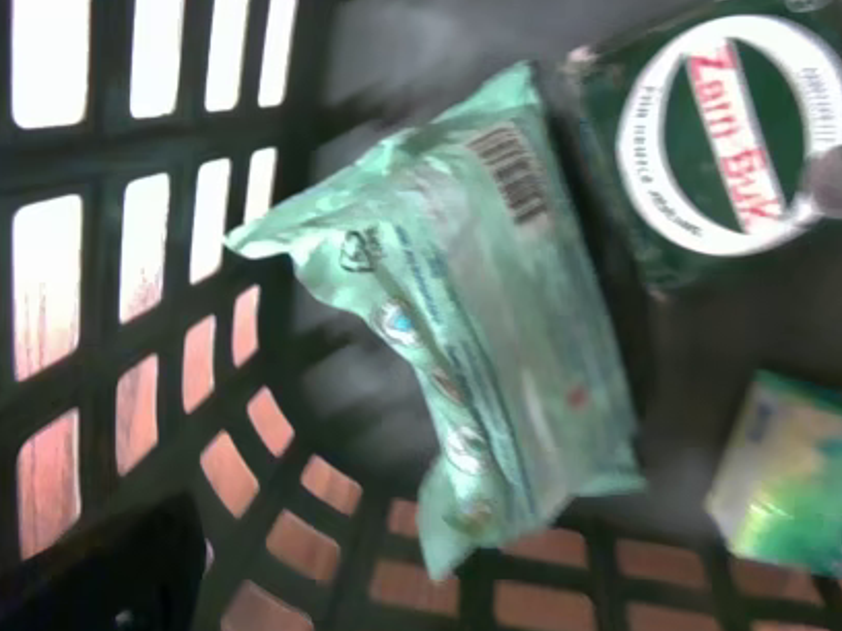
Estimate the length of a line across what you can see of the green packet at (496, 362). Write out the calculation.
Real size: about 10.0 cm
Edge pixels: (374, 147), (572, 495)
Apparent size = sqrt((572 - 374)^2 + (495 - 147)^2) = 400 px
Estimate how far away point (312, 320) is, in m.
0.188
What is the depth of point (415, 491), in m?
0.200
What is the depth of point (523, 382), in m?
0.161
